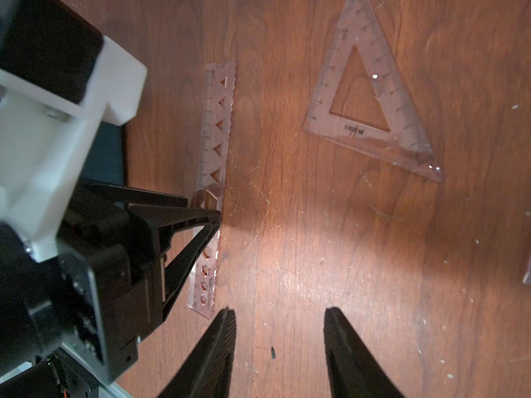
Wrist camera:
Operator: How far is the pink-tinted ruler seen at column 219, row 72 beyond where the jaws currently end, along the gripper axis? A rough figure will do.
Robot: 14 centimetres
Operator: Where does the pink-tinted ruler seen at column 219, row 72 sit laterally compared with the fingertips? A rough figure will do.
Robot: left: 5 centimetres
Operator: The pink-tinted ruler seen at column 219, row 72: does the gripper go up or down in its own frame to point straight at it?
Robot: up
